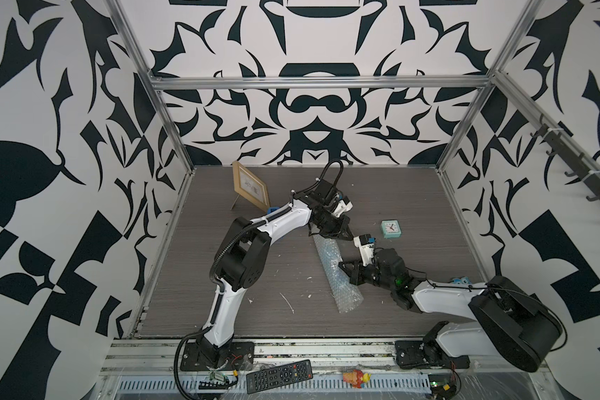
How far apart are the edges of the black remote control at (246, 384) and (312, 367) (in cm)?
17.7
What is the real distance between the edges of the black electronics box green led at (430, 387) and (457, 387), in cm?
7.0
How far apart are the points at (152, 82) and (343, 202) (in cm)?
77.8
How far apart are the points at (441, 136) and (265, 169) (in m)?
0.791
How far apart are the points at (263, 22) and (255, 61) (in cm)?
12.6
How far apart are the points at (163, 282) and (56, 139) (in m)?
0.529
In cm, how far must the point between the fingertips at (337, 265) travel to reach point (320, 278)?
8.2
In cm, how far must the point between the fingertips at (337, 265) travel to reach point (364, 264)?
11.2
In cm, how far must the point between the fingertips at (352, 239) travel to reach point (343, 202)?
12.9
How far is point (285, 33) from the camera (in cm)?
83.3
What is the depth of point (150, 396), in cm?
69.9
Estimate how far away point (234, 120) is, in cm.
108.6
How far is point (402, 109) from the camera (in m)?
1.045
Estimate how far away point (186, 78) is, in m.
0.940
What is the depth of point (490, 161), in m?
0.964
